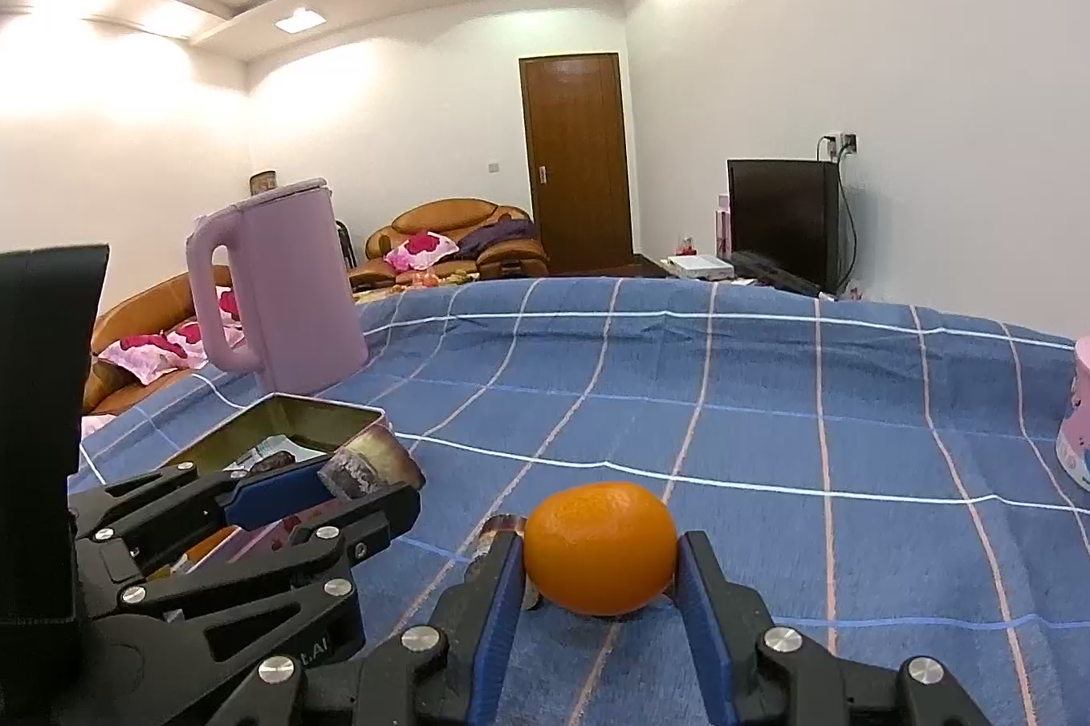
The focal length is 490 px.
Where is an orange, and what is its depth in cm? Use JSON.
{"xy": [600, 559], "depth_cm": 10.8}
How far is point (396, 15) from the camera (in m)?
3.022
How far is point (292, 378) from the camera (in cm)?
43.8
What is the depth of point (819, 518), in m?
0.234
